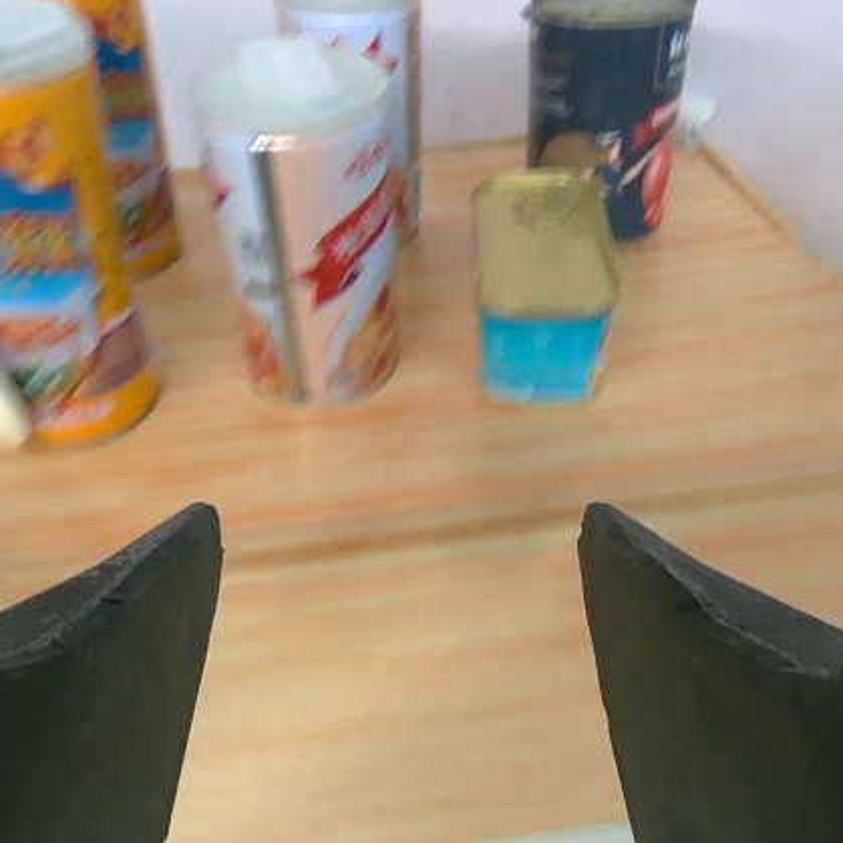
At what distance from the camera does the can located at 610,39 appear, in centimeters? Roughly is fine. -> 34 cm
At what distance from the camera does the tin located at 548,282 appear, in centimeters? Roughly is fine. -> 29 cm
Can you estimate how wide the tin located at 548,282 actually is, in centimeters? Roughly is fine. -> 5 cm
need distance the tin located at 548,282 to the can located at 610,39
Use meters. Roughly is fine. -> 0.13 m
